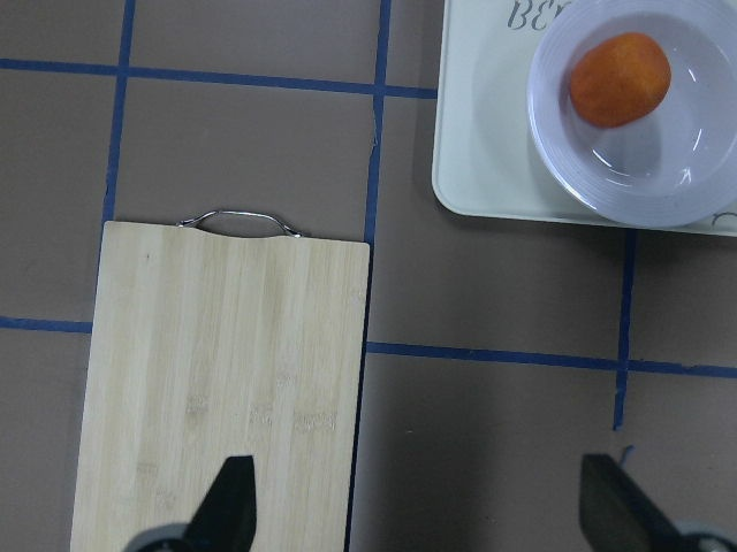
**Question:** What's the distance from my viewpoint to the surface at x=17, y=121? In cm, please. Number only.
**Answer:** 48.9

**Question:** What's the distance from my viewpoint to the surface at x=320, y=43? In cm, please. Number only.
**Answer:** 49.5

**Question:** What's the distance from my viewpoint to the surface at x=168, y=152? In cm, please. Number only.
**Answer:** 48.9

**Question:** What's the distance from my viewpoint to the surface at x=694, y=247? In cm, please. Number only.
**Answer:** 49.3

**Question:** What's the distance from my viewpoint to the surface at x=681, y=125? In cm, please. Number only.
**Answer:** 49.4

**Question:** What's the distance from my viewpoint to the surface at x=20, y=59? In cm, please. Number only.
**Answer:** 49.1

